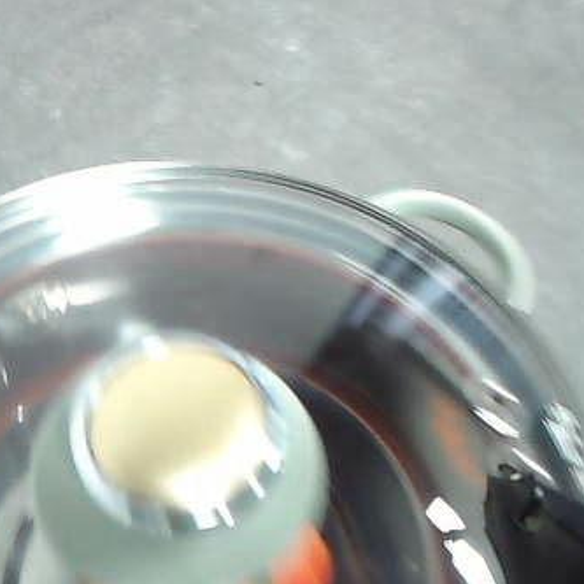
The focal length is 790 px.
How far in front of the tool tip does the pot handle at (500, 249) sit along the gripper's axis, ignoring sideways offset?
172 mm forward.

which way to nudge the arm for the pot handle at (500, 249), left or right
Right.

